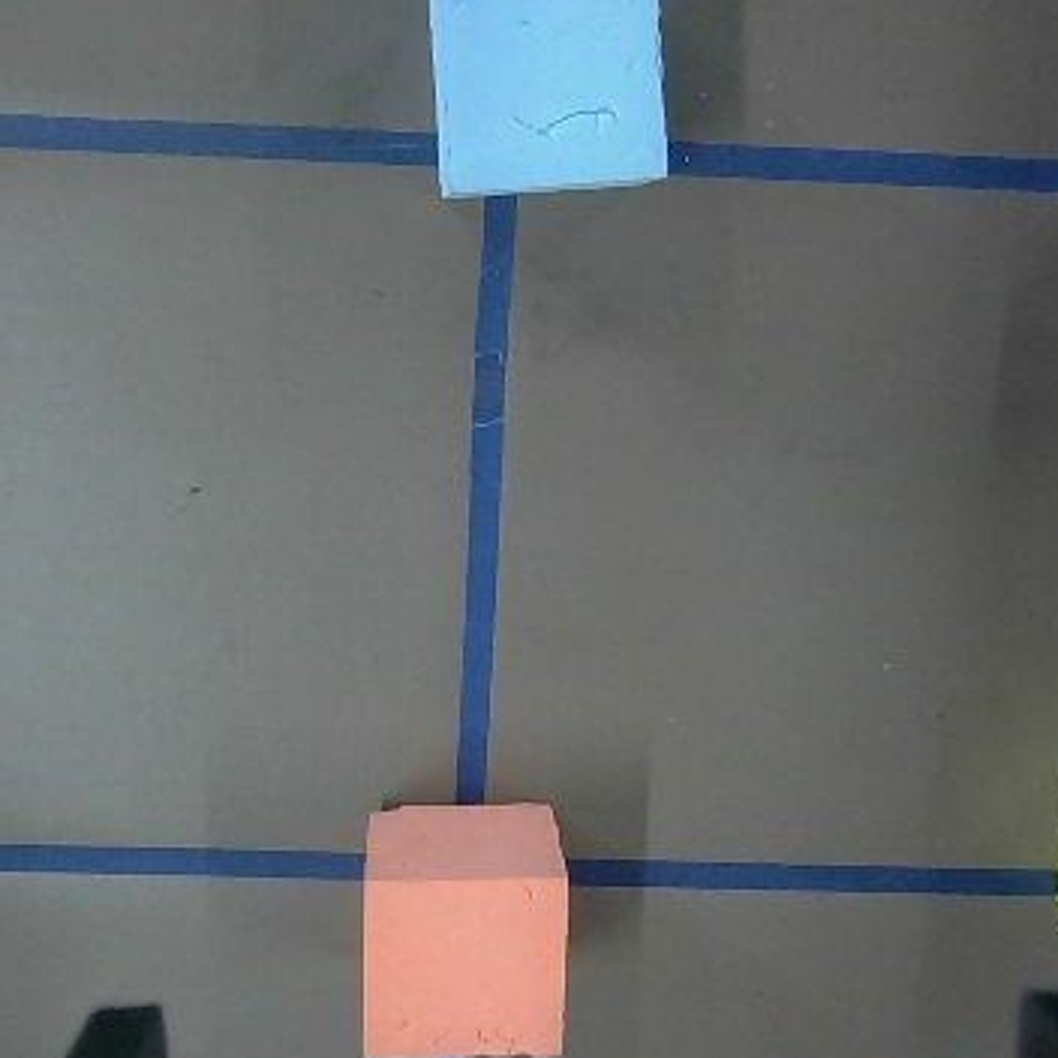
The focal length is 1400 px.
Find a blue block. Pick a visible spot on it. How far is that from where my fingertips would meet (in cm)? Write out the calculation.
Where the fingertips would meet: pixel (583, 1029), depth ≈ 16.0 cm
Blue block: pixel (545, 31), depth ≈ 36.9 cm
Forward = object depth - fingertip depth = 36.9 - 16.0 = 20.9 cm
Right of the fingertips ≈ 0.5 cm
Down from the fingertips ≈ -18.8 cm
Distance = √(forward² + right² + down²) = √(20.9² + 0.5² + (-18.8)²) = 28.1 cm
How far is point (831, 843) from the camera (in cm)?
48.5
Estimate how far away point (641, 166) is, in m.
0.377
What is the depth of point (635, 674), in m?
0.470
